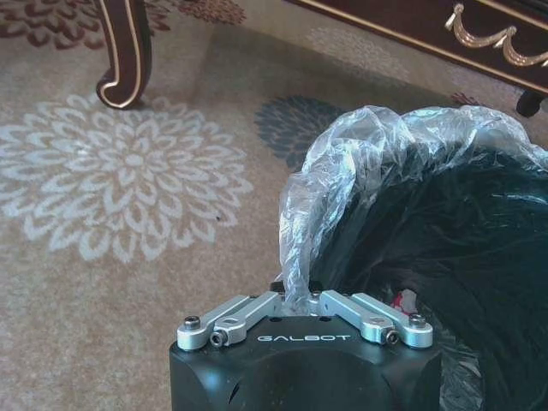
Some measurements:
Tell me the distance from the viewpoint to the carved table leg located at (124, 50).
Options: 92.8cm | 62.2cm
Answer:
62.2cm
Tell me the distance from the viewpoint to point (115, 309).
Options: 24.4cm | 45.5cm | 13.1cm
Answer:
45.5cm
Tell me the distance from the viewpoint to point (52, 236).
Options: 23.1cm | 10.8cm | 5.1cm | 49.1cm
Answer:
49.1cm
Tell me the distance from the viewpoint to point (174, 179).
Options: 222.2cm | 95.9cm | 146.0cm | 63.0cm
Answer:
63.0cm
